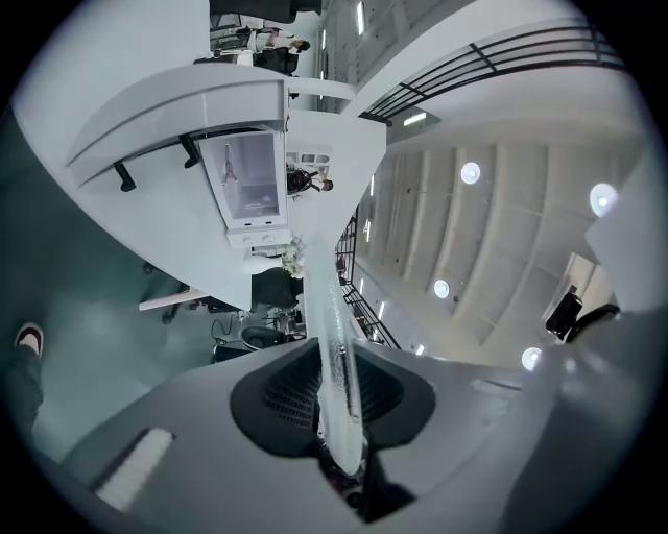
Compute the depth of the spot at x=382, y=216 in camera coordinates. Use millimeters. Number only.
6383
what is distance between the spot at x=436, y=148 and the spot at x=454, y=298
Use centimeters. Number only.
485.7
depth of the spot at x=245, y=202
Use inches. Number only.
19.0
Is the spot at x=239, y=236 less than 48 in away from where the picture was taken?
yes
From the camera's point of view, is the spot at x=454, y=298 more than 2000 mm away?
yes
